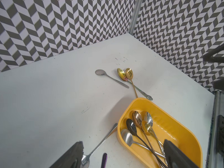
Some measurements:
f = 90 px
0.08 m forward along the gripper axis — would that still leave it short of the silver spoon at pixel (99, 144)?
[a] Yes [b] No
[a]
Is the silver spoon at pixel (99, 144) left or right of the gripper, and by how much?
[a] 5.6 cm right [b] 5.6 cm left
[b]
